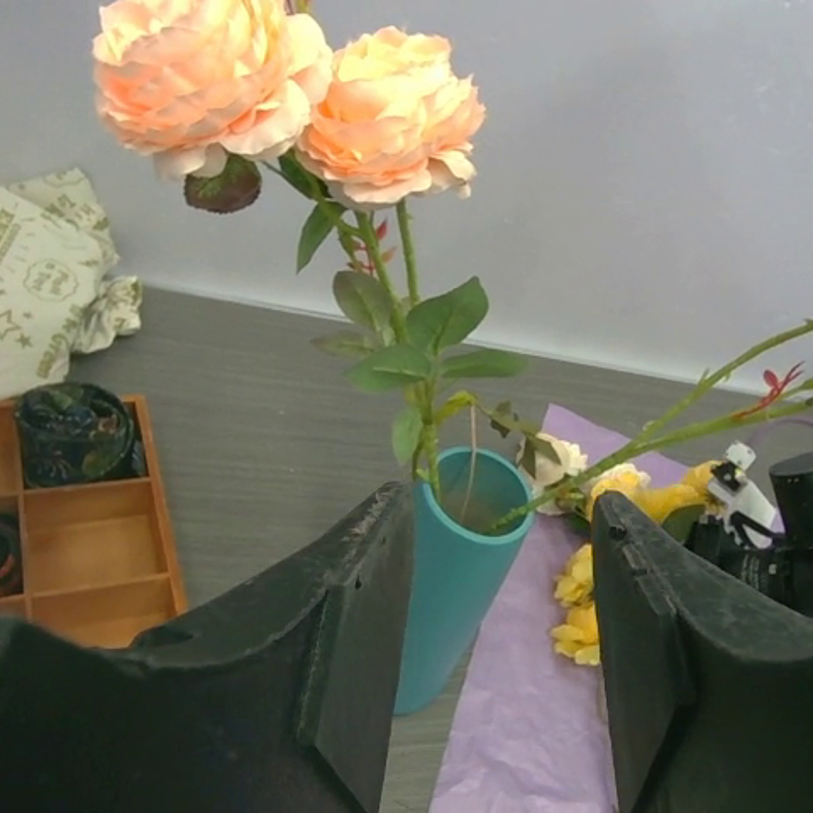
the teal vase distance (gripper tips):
27 cm
